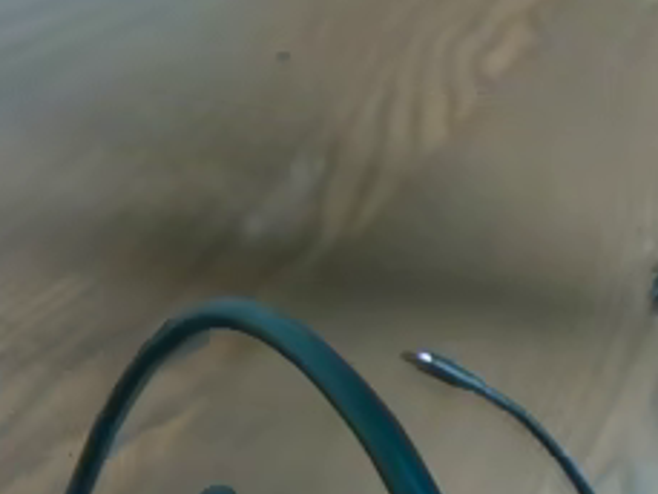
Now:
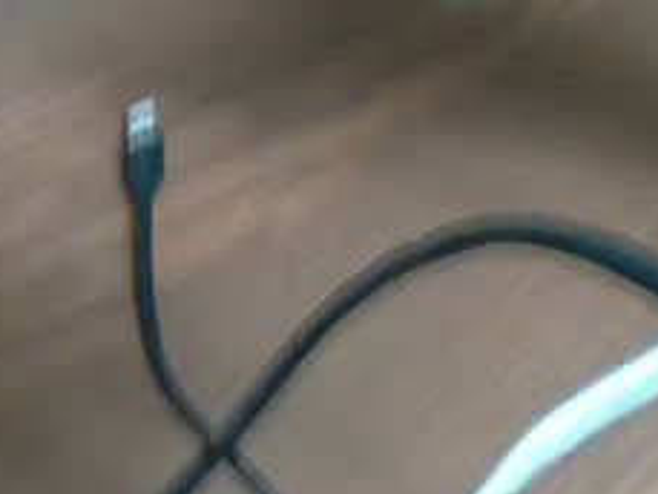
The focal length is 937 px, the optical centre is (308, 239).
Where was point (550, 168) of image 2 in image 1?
[369, 360]
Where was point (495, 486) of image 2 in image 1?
out of view
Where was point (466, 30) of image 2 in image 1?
[272, 258]
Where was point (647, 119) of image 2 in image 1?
[440, 298]
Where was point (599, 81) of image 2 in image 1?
[393, 276]
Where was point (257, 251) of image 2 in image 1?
out of view
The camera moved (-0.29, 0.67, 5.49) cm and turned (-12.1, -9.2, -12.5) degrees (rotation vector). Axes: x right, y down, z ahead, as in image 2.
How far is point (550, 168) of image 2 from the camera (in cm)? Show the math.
In image 1: (369, 360)
Lens distortion: small
Corrected for the turn = (369, 360) rotated by (12.1, 9.2, 12.5) degrees = (515, 190)
Shift in x = 515 − 550 = -35 px
Pixels from centre = 515 − 308 = 207 px
Depth = (focal length × move right − pixels from centre × move ahead) ÷ shift = (937 × (-0.29) − 207 × 5.49) ÷ (-35) = (-271.73 − 1136.43) ÷ (-35) = -1408.16 ÷ (-35) = 40.2 cm
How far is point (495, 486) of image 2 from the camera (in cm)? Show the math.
In image 1: out of view, so can't triangulate
Depth ≈ 32.4 cm
